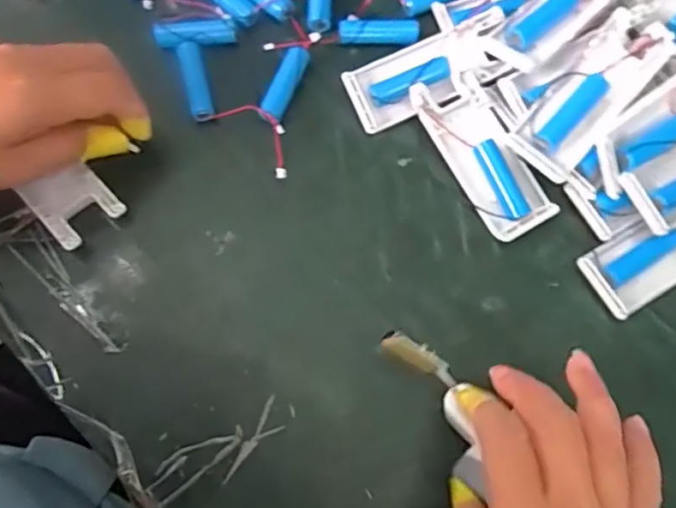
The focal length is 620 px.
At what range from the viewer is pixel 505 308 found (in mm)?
354

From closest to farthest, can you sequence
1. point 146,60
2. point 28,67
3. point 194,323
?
point 28,67, point 194,323, point 146,60

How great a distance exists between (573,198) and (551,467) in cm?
17.2

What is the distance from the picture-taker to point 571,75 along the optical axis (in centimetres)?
34.8

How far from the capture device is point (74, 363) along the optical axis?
1.100 feet

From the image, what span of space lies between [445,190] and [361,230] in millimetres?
57

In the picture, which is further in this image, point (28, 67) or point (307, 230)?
point (307, 230)

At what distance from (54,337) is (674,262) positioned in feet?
1.16

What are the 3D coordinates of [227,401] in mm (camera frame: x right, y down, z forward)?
(-59, 79, 332)

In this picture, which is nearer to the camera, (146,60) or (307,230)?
(307,230)

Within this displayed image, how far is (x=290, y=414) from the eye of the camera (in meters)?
0.33

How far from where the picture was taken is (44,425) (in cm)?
46.7

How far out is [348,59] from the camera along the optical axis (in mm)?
390

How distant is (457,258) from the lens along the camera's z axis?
0.36 meters

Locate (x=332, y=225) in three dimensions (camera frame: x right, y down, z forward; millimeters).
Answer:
(-3, -17, 360)

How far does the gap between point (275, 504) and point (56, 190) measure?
0.21 meters

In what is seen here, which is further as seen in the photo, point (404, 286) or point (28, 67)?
point (404, 286)

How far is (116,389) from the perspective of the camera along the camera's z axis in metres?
0.33

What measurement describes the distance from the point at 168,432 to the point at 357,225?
15.4cm

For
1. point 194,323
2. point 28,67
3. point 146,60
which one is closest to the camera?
point 28,67

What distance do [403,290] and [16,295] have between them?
21.8 centimetres

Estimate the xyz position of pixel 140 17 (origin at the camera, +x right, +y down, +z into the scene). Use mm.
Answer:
(-128, -153, 398)

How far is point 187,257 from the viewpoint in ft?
1.17
